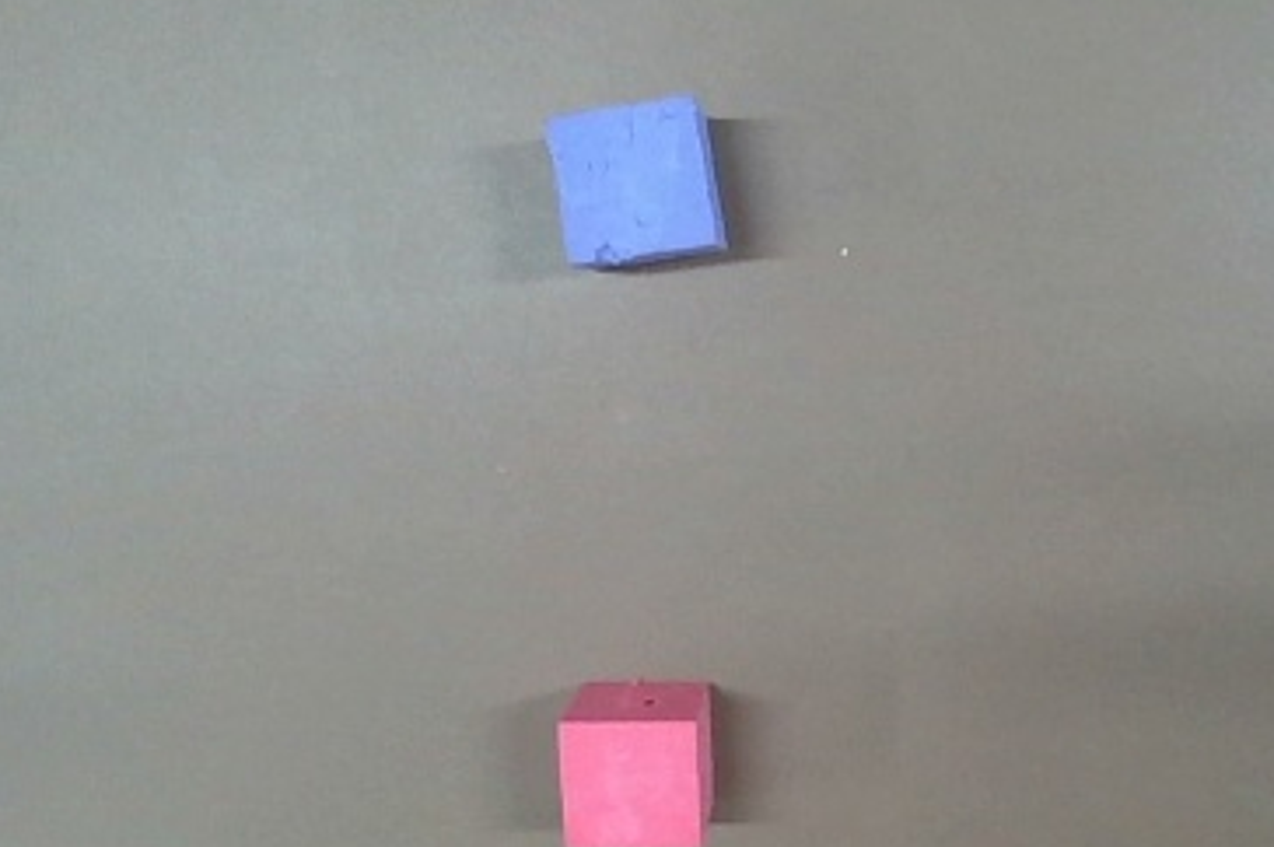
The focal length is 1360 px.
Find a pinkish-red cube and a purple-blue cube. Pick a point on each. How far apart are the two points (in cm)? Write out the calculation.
Pinkish-red cube: at (631, 736), depth ≈ 59.0 cm
Purple-blue cube: at (638, 190), depth ≈ 53.9 cm
Difference across the image ≈ 22.4 cm
Depth difference = 59.0 − 53.9 = 5.1 cm
Distance = √(difference across the image² + depth difference²) = √(22.4² + 5.1²) = 23.0 cm
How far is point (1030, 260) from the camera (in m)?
0.599
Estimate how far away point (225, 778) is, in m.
0.644
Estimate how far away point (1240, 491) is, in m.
0.617
